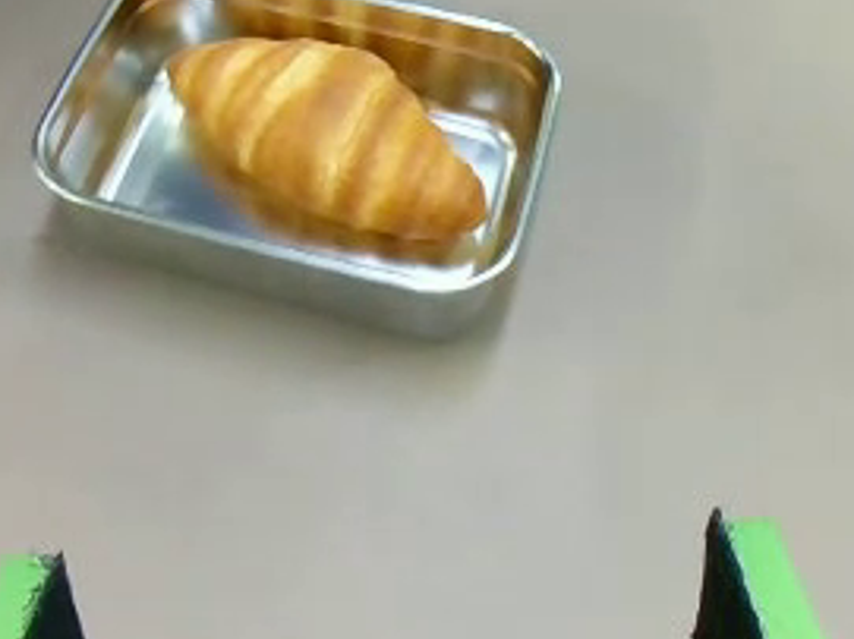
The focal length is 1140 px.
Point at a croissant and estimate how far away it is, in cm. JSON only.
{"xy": [313, 121], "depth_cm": 43.6}
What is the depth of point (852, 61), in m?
0.522
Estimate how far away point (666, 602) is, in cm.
38.1
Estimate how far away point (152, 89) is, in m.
0.490
